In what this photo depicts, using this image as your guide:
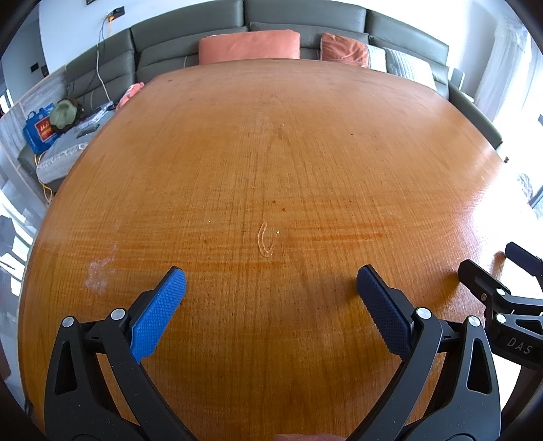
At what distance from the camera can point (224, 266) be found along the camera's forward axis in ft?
0.39

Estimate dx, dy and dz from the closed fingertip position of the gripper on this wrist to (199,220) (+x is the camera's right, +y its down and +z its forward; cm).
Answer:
(-5.0, -3.2, 0.6)

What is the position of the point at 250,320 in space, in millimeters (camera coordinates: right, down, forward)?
(-12, 55, 102)

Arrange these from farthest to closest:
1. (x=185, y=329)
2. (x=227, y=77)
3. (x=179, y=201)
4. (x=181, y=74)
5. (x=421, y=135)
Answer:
(x=181, y=74)
(x=227, y=77)
(x=421, y=135)
(x=179, y=201)
(x=185, y=329)

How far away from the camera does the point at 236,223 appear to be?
0.446 feet

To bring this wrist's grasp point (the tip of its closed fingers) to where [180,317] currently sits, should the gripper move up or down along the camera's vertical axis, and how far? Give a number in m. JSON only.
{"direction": "down", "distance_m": 0.021}

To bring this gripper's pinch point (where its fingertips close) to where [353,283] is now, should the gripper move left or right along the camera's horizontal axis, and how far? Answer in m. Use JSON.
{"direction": "right", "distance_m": 0.048}

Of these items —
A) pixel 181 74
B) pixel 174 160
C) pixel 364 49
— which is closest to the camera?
pixel 174 160

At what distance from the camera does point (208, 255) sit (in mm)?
122

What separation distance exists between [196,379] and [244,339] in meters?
0.04

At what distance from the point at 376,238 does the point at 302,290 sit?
62 millimetres

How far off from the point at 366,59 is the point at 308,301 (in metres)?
1.24

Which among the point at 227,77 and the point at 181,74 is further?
the point at 181,74

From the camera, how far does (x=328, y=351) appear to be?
0.299 feet

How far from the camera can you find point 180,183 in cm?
15.7

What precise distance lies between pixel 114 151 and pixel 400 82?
0.57 meters

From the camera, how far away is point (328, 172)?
0.16 metres

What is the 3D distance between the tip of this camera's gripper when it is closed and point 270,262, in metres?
0.01

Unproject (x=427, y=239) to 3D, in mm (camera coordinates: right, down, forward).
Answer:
(118, 17, 127)

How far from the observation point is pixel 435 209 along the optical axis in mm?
144

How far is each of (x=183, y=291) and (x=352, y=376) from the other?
10.5cm

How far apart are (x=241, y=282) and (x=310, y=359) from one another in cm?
5.8

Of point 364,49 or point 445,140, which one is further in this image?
point 364,49

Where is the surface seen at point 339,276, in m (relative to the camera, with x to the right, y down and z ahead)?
(0.039, 0.035, 0.115)

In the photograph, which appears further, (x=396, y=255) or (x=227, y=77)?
(x=227, y=77)

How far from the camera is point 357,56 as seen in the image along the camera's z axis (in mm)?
811

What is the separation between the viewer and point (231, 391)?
0.256 feet
